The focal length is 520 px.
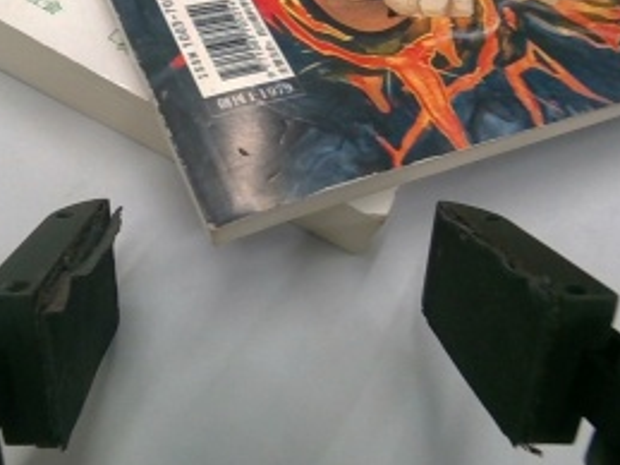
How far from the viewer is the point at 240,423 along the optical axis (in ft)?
0.329

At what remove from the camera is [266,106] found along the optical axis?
0.102 m

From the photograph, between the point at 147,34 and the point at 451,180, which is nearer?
the point at 147,34

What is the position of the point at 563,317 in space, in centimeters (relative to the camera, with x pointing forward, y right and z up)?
(6.8, 3.1, -1.1)

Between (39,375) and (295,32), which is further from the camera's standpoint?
(295,32)

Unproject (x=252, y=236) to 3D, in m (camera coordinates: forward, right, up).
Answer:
(0.118, -0.013, -0.001)

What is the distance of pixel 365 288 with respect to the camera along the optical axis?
120mm

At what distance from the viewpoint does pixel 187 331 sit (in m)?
0.105

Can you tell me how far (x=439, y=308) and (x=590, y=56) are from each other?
0.082 m

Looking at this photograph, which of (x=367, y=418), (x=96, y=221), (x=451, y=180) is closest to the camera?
(x=96, y=221)

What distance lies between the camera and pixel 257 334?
0.357 ft

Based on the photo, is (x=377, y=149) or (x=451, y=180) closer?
(x=377, y=149)

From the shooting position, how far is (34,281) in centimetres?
6.4

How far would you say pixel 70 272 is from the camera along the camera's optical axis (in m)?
0.073

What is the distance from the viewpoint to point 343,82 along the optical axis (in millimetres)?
109

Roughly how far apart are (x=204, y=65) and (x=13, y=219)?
52mm

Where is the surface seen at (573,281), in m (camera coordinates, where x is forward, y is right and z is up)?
(0.072, 0.034, -0.006)

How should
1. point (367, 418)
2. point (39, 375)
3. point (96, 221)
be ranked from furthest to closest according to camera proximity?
point (367, 418), point (96, 221), point (39, 375)

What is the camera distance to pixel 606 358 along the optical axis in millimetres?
69

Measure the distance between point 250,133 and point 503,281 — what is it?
0.051 m

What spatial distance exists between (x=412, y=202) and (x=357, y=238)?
0.025 meters
